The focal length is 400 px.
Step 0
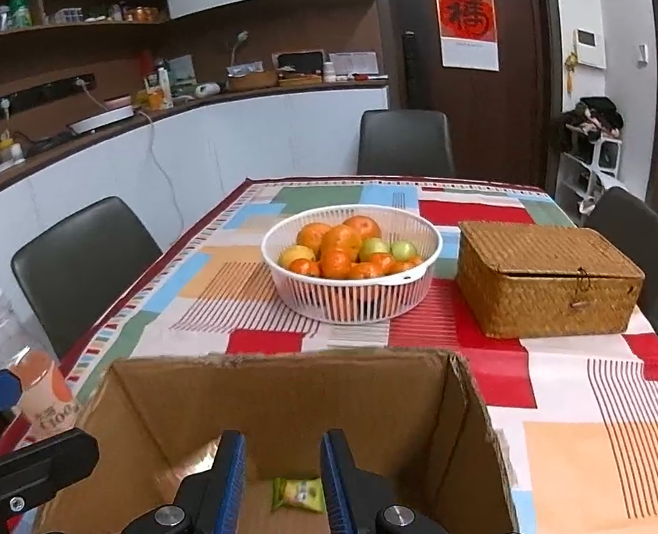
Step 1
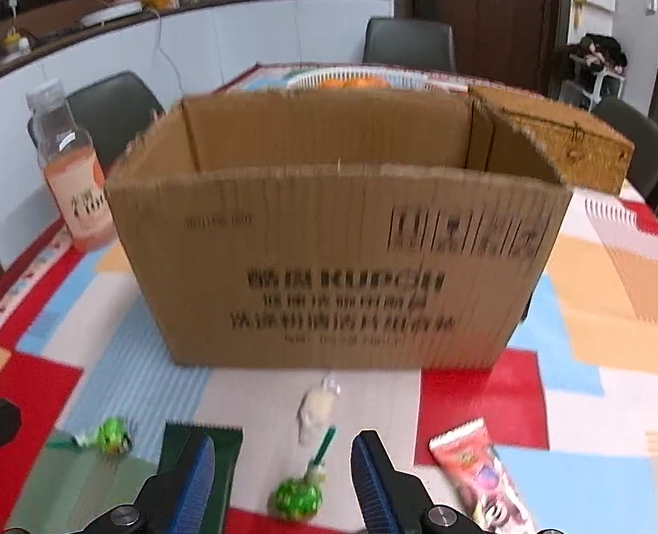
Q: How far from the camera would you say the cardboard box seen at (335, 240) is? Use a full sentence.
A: In this image, the depth of the cardboard box seen at (335, 240) is roughly 18.8 centimeters.
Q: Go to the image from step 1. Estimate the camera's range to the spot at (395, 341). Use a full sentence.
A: Measured from the camera, the spot at (395, 341) is 24.1 centimeters away.
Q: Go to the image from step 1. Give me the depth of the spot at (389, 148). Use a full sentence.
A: By my estimate, the spot at (389, 148) is 30.6 centimeters from the camera.
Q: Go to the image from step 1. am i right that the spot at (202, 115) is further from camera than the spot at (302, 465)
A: Yes
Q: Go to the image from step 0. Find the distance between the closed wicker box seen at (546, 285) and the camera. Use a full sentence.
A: The camera is separated from the closed wicker box seen at (546, 285) by 42.5 centimeters.
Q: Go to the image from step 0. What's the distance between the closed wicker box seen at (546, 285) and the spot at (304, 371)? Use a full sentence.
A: The spot at (304, 371) lies at a distance from the closed wicker box seen at (546, 285) of about 33.9 centimeters.
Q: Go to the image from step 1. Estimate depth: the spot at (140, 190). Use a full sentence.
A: From where the picture was taken, the spot at (140, 190) is about 16.7 centimeters away.
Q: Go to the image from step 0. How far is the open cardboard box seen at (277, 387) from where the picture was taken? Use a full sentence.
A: The open cardboard box seen at (277, 387) sits 24.4 centimeters from the camera.
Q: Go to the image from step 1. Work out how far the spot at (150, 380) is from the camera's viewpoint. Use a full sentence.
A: From where the picture was taken, the spot at (150, 380) is about 25.7 centimeters away.
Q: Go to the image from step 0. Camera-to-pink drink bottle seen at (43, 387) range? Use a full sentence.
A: The image puts the pink drink bottle seen at (43, 387) at a depth of 29.6 centimeters.
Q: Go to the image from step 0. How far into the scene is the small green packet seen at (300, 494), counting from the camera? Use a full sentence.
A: The estimated depth of the small green packet seen at (300, 494) from the camera is 27.7 centimeters.
